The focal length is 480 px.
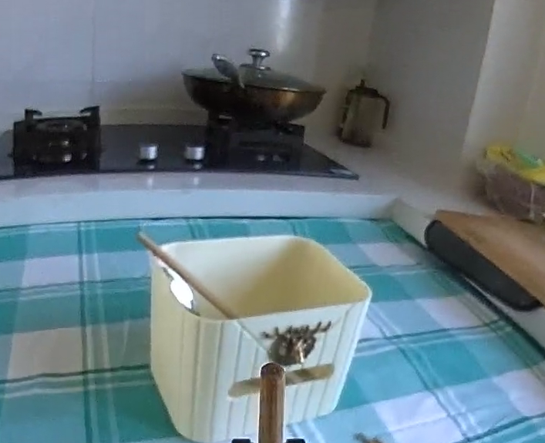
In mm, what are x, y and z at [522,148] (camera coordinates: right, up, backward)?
(617, 213, -1075)

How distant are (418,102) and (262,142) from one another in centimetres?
45.5

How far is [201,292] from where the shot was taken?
401mm

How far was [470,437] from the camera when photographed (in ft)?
1.332

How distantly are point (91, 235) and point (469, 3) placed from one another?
969mm

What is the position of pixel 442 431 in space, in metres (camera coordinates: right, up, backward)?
(0.168, -0.197, -0.409)

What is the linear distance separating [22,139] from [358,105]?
35.05 inches

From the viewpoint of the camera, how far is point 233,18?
1238 millimetres

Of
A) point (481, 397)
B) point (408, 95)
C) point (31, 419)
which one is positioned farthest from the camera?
point (408, 95)

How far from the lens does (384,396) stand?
44.9cm

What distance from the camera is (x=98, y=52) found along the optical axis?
3.752ft

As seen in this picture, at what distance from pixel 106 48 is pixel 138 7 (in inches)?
5.33

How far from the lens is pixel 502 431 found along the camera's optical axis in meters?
0.418

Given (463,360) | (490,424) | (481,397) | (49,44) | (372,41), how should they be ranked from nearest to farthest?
(490,424)
(481,397)
(463,360)
(49,44)
(372,41)

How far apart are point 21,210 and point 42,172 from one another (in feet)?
0.396

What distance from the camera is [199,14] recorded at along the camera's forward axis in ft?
3.939

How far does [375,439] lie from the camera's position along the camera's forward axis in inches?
15.08

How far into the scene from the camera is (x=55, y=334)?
458 mm

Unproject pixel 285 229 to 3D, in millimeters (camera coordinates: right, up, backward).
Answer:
(22, -14, -795)

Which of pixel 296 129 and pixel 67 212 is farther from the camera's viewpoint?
pixel 296 129

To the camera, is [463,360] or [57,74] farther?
[57,74]

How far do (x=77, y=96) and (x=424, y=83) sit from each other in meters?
0.893

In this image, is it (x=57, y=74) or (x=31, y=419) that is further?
(x=57, y=74)
